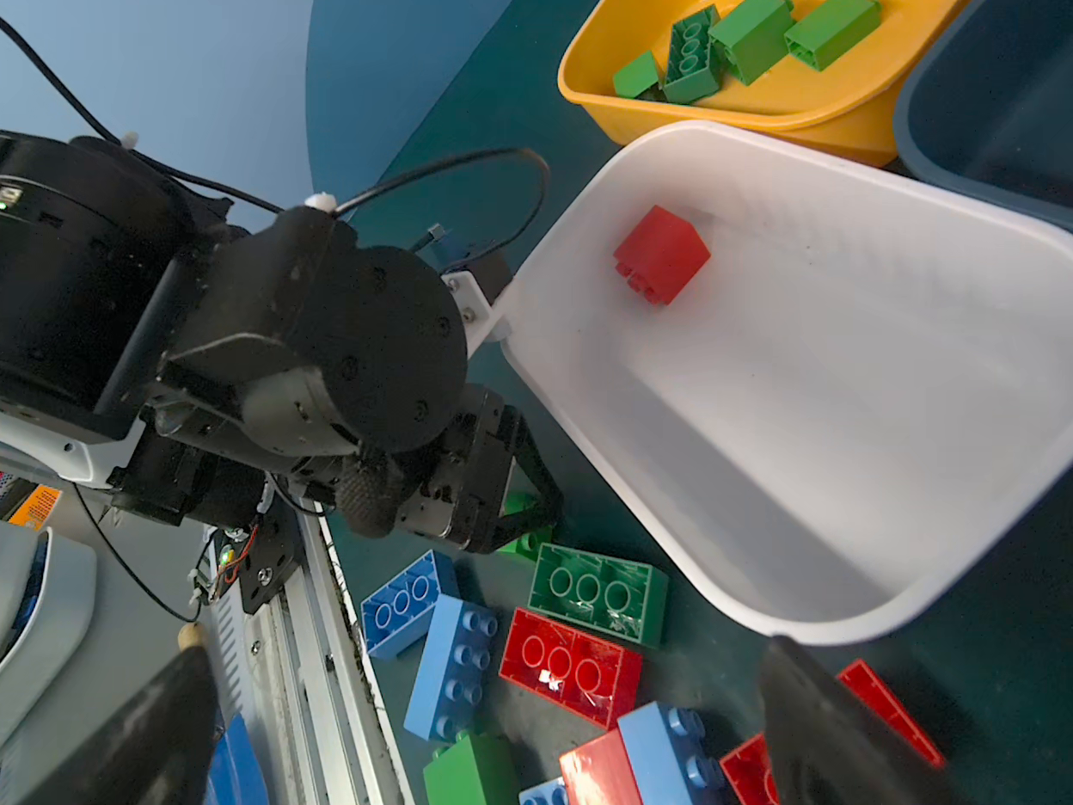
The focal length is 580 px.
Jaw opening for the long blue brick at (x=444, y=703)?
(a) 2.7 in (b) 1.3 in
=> (b) 1.3 in
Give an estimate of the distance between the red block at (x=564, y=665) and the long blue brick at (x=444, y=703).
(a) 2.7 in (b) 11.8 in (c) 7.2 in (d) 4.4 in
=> (a) 2.7 in
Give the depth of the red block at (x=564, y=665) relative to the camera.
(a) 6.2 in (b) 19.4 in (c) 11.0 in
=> (c) 11.0 in
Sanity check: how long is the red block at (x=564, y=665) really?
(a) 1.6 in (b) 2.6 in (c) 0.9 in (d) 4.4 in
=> (b) 2.6 in
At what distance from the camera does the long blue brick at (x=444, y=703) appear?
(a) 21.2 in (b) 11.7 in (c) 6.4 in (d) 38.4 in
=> (b) 11.7 in
